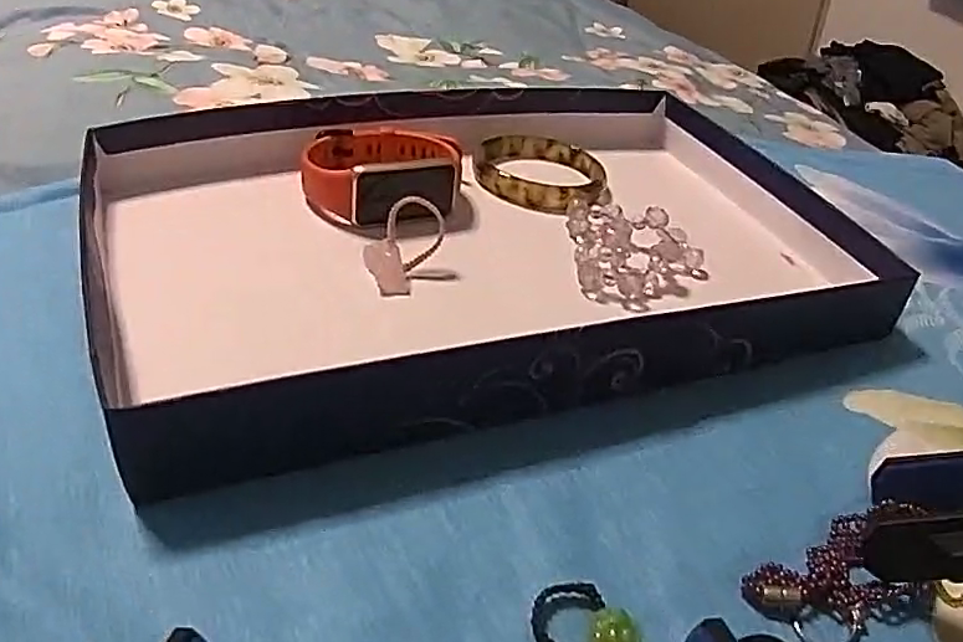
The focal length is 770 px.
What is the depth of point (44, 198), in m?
0.291
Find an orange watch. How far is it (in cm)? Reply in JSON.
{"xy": [360, 174], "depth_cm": 27.2}
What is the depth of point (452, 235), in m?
0.293
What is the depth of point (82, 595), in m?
0.161
